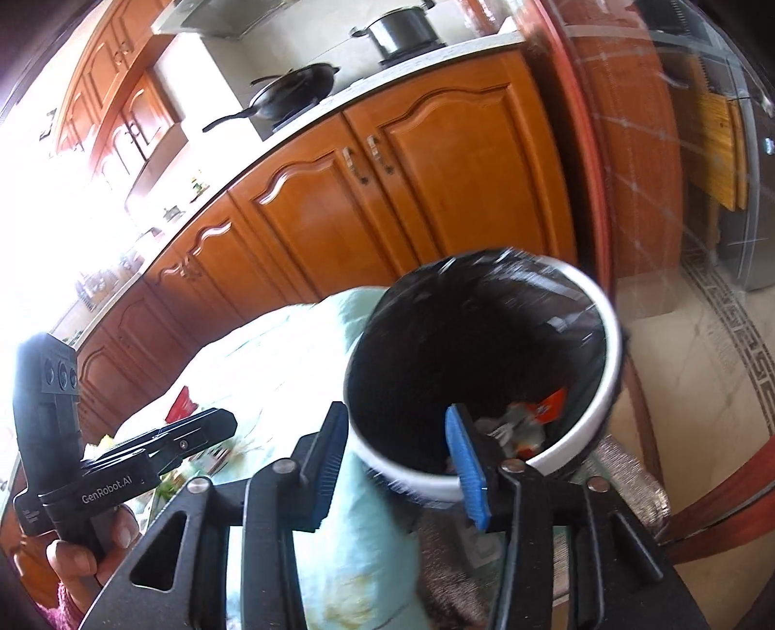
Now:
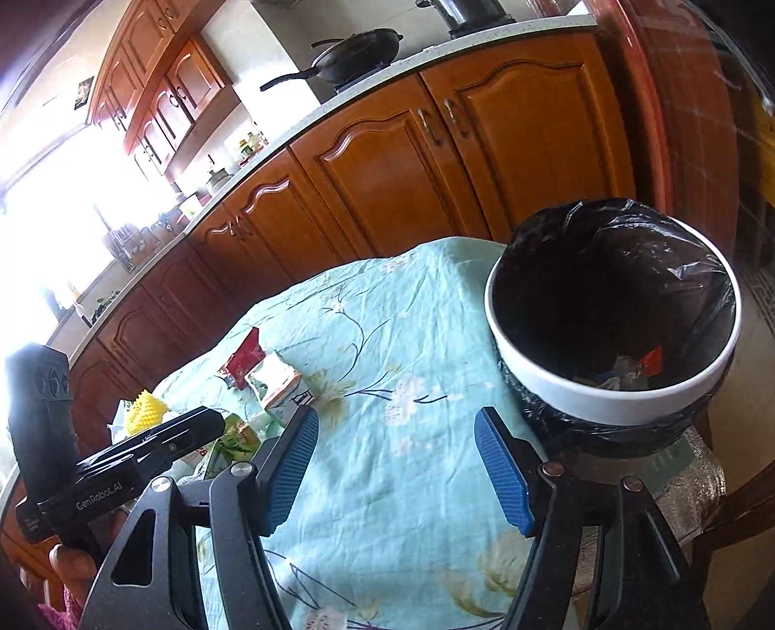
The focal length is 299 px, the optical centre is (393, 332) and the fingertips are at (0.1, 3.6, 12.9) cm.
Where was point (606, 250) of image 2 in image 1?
[488, 301]
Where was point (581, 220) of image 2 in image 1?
[456, 275]
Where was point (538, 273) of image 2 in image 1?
[411, 333]
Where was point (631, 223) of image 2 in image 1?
[509, 274]
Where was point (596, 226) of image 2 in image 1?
[475, 279]
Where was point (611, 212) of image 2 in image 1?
[487, 265]
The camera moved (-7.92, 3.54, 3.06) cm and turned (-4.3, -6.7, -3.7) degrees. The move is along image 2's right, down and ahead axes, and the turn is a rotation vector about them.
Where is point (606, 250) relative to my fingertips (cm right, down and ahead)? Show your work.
In image 1: (488, 301)
Lens distortion: too large to triangulate
Depth: about 22.1 cm
Right of the camera: about 20.0 cm
Down from the camera: about -7.7 cm
From the fingertips = (right, down, depth) - fingertips = (20.0, -7.7, 22.1) - (0.1, 3.6, 12.9) = (19.9, -11.3, 9.2) cm
Is that point where the fingertips would close? no
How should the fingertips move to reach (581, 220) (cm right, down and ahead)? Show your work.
In image 1: (456, 275)
Lens distortion: too large to triangulate
Depth: about 21.7 cm
Right of the camera: about 17.0 cm
Down from the camera: about -10.2 cm
From the fingertips = (right, down, depth) - fingertips = (17.0, -10.2, 21.7) - (0.1, 3.6, 12.9) = (16.9, -13.8, 8.8) cm
Is that point where the fingertips would close? no
